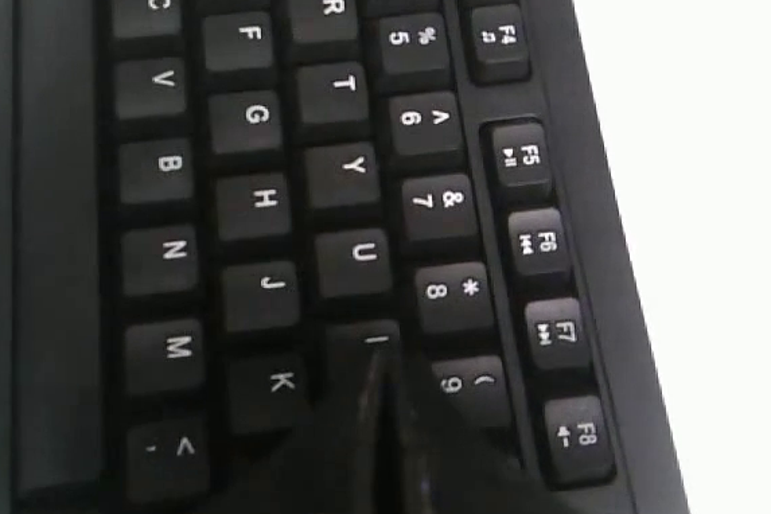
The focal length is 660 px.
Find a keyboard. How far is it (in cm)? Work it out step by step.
Position in the image: (295, 160)
Opposite edges: (16, 276), (628, 267)
Size in pixels = √((628 − 16)² + (276 − 267)²) = 612 px
Physical size ≈ 12.2 cm
Depth = focal length × physical size / size in pixels = 660 × 12.2 / 612 = 13.2 cm
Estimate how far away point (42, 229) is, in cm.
13.3
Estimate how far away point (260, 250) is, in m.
0.13
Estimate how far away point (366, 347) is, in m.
0.13
